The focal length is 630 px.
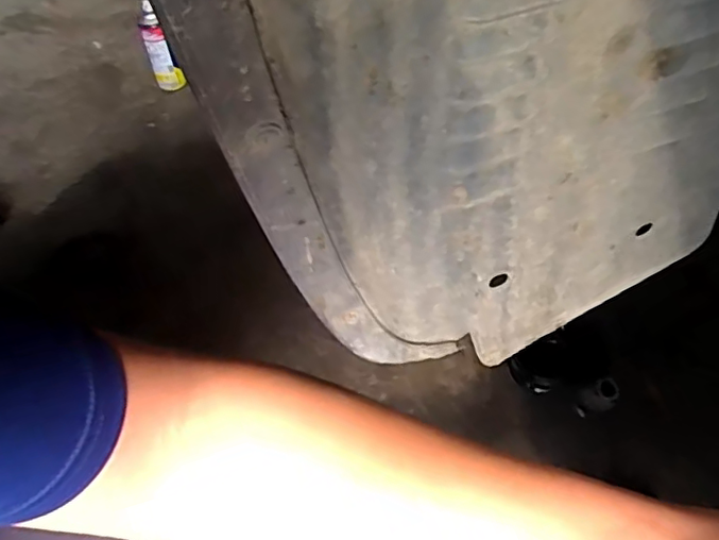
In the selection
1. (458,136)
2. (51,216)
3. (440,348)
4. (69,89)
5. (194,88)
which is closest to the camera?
(194,88)

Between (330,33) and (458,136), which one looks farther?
(458,136)

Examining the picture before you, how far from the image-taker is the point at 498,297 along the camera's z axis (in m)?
0.357

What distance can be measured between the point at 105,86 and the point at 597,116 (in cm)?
122.1

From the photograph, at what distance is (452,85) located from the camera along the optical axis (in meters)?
0.249

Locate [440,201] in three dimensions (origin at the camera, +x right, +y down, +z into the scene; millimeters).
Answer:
(38, -33, 300)

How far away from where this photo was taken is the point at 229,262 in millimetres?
932

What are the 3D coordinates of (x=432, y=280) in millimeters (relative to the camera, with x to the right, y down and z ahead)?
(39, 5, 332)

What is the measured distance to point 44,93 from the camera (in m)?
1.315

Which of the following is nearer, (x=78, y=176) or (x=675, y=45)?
(x=675, y=45)

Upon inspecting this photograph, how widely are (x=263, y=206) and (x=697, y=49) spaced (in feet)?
0.694

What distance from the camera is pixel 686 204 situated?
367mm

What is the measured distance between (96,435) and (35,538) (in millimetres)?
155

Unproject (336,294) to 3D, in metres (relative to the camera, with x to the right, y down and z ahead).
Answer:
(-0.011, 0.011, 0.285)

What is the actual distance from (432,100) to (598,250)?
16.6 cm

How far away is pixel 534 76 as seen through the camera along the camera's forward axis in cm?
25.9

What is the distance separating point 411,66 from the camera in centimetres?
23.4

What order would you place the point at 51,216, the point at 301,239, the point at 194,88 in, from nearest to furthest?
the point at 194,88
the point at 301,239
the point at 51,216

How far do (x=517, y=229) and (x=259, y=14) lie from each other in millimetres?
206

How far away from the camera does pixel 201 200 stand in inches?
41.75

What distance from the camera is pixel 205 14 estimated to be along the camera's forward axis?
0.147 metres
